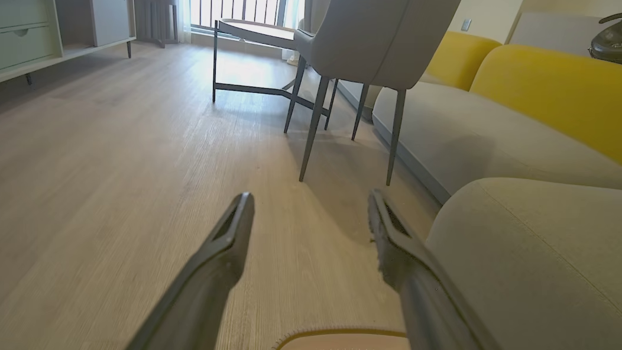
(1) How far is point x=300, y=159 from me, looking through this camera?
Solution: 131.6 cm.
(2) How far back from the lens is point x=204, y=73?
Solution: 234.6 cm.
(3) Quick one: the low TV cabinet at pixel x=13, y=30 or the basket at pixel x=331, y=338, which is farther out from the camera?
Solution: The low TV cabinet.
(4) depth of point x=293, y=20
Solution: 348.5 cm.
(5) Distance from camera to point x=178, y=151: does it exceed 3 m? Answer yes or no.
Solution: No.
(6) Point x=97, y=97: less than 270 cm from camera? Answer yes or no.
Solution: Yes.
